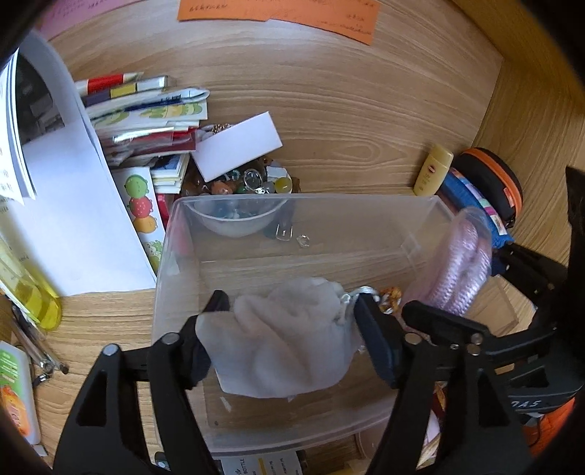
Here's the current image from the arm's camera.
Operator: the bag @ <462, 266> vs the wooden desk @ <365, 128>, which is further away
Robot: wooden desk
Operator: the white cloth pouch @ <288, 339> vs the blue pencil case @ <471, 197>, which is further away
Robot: blue pencil case
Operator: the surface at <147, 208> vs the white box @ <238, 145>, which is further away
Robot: white box @ <238, 145>
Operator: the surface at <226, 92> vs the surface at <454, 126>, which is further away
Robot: surface at <454, 126>
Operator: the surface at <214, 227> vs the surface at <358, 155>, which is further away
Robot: surface at <358, 155>
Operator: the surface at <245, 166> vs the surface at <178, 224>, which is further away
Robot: surface at <245, 166>
